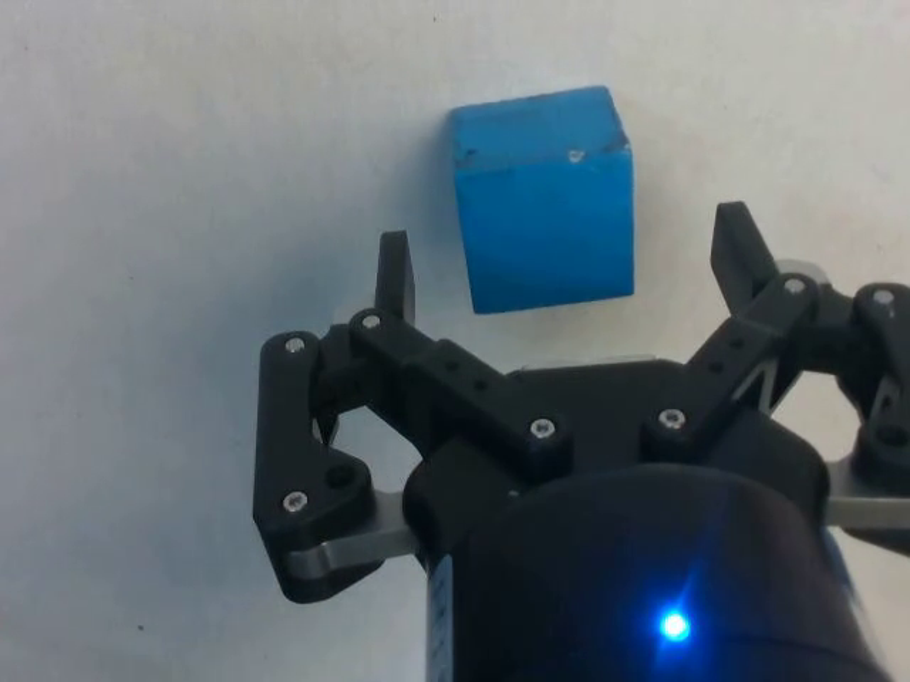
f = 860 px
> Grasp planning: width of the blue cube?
The physical width of the blue cube comes out to 4.8 cm.
